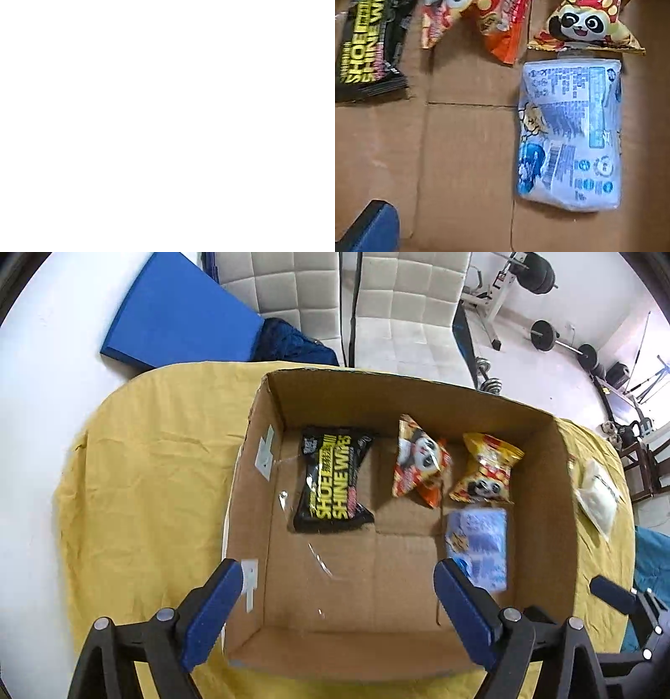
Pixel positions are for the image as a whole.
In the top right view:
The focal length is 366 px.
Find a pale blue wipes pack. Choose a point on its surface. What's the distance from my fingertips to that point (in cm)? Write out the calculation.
Where the fingertips would meet: pixel (551, 199), depth ~ 12.9 cm
Pale blue wipes pack: pixel (570, 136), depth ~ 21.8 cm
Ahead = object depth - fingertip depth = 21.8 - 12.9 = 8.9 cm
Right of the fingertips ~ 1.2 cm
Down from the fingertips ~ -1.4 cm
Total distance = sqrt(ahead**2 + right**2 + down**2) = sqrt(8.9**2 + 1.2**2 + (-1.4)**2) = 9.1 cm
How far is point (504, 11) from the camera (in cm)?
25.2
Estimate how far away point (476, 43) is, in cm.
28.4
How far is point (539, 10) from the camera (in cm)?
27.8
